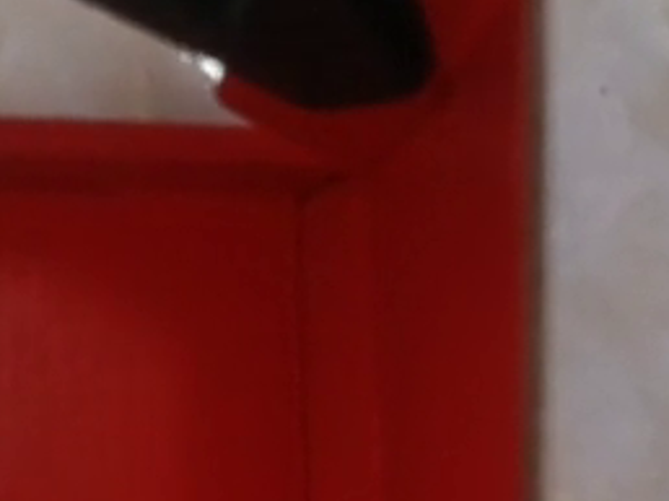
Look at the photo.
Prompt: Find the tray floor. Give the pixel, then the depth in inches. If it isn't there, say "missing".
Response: [42, 447], 7.2 inches

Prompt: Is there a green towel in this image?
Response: no

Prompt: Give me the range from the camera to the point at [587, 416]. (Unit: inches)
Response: The camera is 7.8 inches from the point at [587, 416].

